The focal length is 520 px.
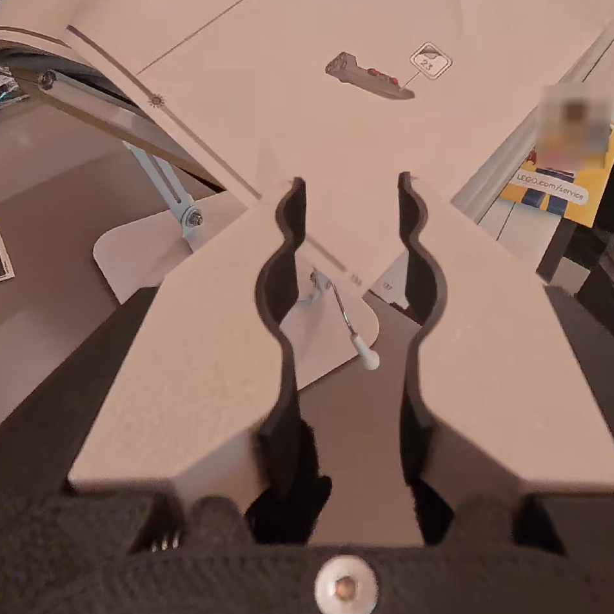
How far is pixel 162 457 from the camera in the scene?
0.231 feet

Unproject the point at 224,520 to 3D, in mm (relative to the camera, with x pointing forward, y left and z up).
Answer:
(63, 9, -23)

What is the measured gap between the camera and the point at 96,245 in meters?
0.469

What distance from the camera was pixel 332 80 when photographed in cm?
24.3

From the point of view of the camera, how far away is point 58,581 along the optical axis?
0.199 feet

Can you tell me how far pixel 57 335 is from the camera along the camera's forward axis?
413 mm

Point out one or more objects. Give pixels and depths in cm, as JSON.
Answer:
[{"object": "instruction booklet", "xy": [336, 13], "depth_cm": 24.4}]

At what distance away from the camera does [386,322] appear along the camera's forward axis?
441 mm

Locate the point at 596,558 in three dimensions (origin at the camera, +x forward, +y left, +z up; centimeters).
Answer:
(5.8, -3.1, -2.6)

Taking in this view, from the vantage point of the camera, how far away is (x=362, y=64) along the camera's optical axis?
0.244 metres

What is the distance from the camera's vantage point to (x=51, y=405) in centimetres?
7.8
